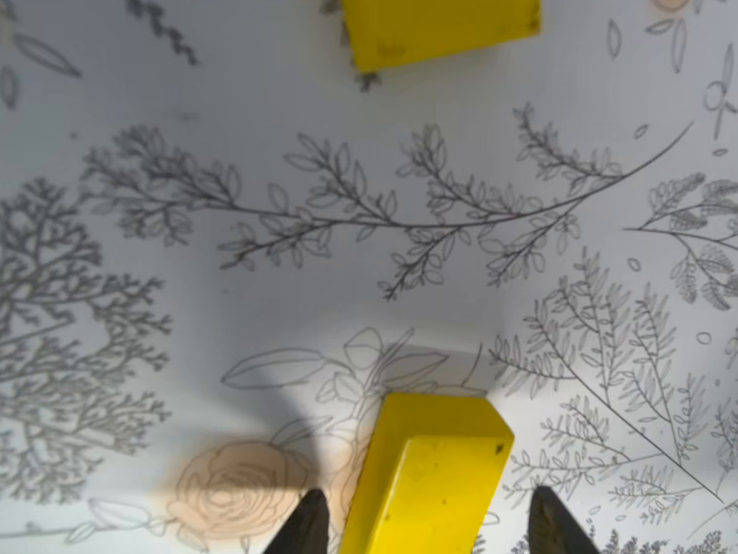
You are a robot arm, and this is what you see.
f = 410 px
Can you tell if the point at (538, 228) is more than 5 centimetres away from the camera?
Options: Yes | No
Yes
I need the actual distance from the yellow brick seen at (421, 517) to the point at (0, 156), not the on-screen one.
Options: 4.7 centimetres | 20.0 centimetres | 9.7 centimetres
9.7 centimetres
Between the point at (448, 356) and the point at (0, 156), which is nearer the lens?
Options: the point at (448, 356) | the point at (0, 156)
the point at (0, 156)
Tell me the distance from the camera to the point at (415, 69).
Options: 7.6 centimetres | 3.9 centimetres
7.6 centimetres
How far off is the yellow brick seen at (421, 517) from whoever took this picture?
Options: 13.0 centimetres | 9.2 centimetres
9.2 centimetres
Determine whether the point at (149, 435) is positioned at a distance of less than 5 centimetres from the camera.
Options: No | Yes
No
